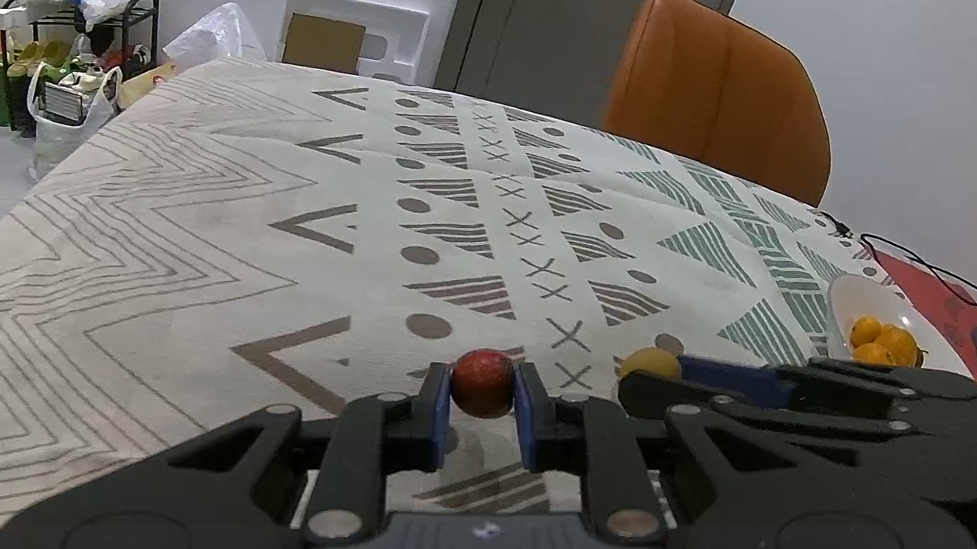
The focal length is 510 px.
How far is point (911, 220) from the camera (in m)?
0.80
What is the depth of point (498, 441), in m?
0.18
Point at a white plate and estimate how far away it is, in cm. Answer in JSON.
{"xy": [852, 296], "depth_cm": 30.2}
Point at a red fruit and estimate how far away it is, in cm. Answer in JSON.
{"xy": [480, 376], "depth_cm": 13.7}
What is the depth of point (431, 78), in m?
1.57
